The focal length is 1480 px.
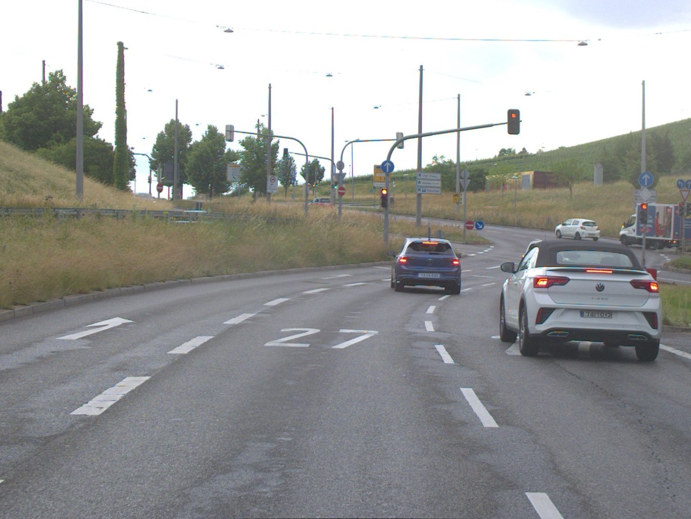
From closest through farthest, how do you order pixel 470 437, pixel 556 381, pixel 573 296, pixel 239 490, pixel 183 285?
pixel 239 490, pixel 470 437, pixel 556 381, pixel 573 296, pixel 183 285

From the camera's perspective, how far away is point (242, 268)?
44.1m

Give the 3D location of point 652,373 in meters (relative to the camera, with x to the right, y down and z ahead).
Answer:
(3.75, 1.38, 18.09)

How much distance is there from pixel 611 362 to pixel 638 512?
1137cm

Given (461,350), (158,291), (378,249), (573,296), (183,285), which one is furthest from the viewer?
(378,249)

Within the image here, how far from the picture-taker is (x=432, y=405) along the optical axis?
13.3 metres

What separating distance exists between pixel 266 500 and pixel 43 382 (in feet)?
21.3

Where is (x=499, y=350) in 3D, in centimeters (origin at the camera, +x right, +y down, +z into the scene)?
(215, 126, 2061)

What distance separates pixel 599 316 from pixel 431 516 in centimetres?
1050

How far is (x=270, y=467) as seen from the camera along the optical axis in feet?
31.8

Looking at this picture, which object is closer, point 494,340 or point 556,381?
point 556,381

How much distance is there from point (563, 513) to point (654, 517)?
0.52 meters

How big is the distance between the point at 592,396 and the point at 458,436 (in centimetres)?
379

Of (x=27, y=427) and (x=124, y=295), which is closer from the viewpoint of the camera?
(x=27, y=427)

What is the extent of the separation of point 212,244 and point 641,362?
24637mm

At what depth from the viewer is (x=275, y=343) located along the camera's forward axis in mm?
20676

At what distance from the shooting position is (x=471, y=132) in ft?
207

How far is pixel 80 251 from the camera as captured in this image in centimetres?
3199

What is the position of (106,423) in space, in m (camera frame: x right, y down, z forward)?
(-1.86, 1.26, 11.50)

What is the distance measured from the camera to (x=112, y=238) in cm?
3808

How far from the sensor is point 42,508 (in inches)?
318

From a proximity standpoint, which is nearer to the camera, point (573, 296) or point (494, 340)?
point (573, 296)

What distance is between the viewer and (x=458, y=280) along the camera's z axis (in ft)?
126
